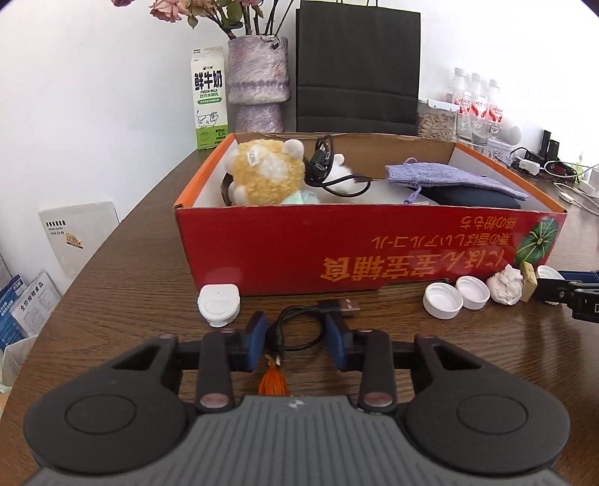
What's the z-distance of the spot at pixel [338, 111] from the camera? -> 20.6 inches
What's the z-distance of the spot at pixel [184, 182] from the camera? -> 15.7 inches
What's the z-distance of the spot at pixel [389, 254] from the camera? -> 7.0 inches
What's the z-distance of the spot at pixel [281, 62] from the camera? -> 18.5 inches
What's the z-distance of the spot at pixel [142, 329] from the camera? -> 6.6 inches
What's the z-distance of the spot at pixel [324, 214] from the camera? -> 6.1 inches
